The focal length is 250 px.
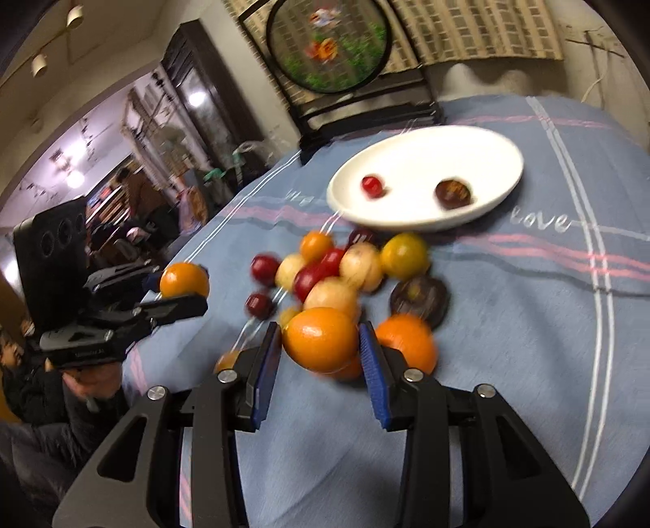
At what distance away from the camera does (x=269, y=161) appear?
4.049 feet

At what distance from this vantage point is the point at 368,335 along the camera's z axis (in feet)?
0.355

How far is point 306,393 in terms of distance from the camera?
17.0 centimetres

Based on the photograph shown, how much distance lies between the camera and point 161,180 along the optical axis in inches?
119.52

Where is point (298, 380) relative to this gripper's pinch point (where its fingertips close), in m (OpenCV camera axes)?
(-0.020, 0.054, 0.052)

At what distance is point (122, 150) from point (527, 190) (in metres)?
4.802

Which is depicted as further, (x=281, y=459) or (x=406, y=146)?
(x=406, y=146)

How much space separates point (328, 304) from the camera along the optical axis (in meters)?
0.181

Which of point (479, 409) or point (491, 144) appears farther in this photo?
point (491, 144)

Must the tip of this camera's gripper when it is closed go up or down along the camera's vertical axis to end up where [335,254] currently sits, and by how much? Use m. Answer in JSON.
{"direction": "up", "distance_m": 0.047}

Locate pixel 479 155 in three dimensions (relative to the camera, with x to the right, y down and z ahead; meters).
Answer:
(0.217, -0.152, 0.270)

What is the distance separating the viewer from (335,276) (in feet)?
0.762

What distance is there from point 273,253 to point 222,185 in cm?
187.1

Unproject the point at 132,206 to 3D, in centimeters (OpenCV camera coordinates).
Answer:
(-222.8, -68.9, 226.2)

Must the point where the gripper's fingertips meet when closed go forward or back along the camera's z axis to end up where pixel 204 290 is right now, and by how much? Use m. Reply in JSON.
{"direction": "forward", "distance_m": 0.036}

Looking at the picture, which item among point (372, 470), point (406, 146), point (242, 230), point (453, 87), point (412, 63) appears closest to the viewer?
point (372, 470)

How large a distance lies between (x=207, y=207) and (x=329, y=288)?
80.78 inches

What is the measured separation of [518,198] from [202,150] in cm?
222.0

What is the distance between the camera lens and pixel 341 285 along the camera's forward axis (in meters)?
0.188

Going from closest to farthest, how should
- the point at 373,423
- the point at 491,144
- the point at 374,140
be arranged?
the point at 373,423 → the point at 491,144 → the point at 374,140

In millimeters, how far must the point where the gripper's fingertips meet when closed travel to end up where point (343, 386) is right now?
62

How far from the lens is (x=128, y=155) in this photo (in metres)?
2.946

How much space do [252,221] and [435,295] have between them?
37.0 cm

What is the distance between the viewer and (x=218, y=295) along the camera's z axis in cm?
32.3

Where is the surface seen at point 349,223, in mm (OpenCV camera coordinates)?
(34, -51, 301)

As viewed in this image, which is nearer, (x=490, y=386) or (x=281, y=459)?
(x=490, y=386)

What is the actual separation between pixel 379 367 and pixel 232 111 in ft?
5.802
